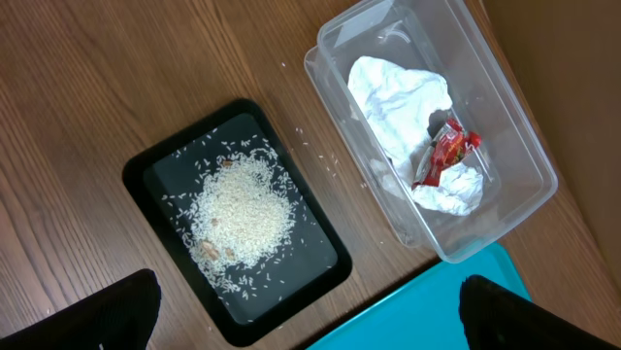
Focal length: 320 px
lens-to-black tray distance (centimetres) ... 40.8
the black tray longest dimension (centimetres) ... 29.0
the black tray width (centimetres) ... 20.0
